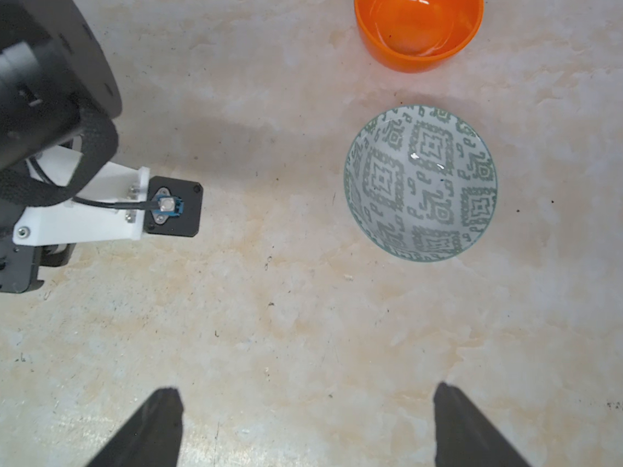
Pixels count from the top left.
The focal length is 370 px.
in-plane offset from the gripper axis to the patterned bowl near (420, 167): right by 9cm, down by 4cm
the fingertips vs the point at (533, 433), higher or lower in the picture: higher
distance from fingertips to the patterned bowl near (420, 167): 25cm
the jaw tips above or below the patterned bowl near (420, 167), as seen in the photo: below
